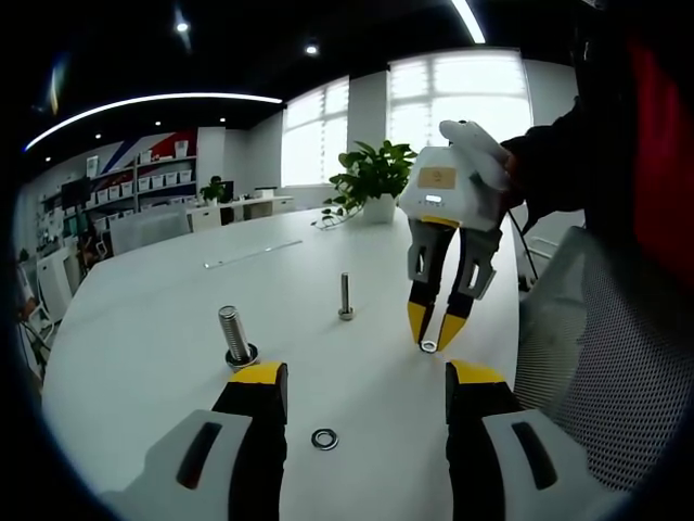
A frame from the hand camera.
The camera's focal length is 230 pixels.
(1) distance from camera to the loose washer near [323, 440] (centimeters)?
Solution: Somewhere near 13.0 cm.
(2) Is it the point at [431, 151] or the thin small bolt near [345, 296] that's closer to the camera?
Solution: The point at [431, 151], I think.
(3) Tell me the distance from the camera to the point at [233, 292]. (Unit: centimeters)
Solution: Estimated at 34.6 cm.
(4) Determine whether the point at [425, 117] or the point at [357, 223] is closer to the camera.
Solution: The point at [357, 223], by the look of it.
